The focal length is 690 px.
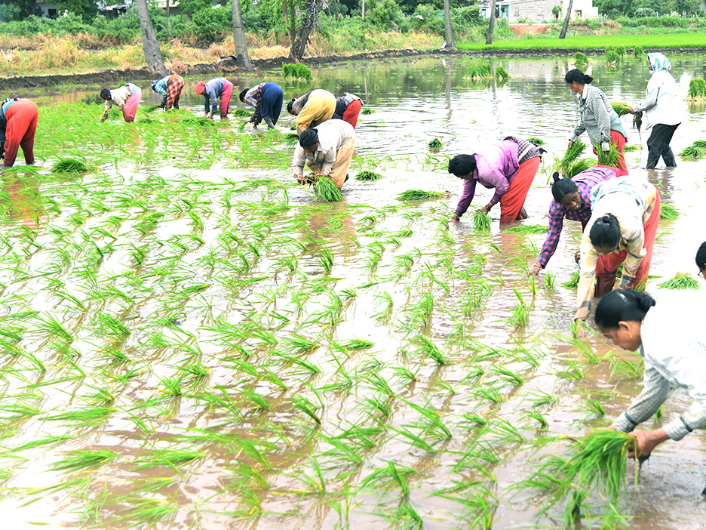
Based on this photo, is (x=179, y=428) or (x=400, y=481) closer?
(x=400, y=481)

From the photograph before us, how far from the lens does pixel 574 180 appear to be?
4.28 metres

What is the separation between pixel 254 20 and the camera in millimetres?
37369

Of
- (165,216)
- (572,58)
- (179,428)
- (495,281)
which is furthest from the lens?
(572,58)

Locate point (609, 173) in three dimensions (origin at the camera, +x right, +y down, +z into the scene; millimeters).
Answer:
(1650, -590, 4371)

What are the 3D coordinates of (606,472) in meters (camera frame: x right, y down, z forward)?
(0.92, 0.76, 2.47)

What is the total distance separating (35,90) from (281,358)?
20.1 meters

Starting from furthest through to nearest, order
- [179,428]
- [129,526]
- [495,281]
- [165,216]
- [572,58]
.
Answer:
[572,58] > [165,216] > [495,281] > [179,428] > [129,526]

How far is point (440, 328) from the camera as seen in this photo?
4.05 m

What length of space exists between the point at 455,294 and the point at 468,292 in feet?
0.28

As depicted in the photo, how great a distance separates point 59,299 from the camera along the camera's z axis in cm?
475

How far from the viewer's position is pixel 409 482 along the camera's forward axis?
2722 mm

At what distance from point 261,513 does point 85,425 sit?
3.70 ft

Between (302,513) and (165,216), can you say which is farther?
(165,216)

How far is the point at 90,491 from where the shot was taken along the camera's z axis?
2.79 m

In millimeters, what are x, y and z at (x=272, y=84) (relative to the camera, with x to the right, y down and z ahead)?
(-1317, -2964, 11478)

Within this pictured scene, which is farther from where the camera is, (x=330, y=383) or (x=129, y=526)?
(x=330, y=383)

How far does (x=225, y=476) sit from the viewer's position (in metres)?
2.85

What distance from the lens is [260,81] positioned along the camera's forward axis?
74.0 feet

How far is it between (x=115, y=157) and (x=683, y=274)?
6997mm

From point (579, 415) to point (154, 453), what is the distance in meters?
1.88

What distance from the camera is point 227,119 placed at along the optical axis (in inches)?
501

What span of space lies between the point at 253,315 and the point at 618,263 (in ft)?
7.43
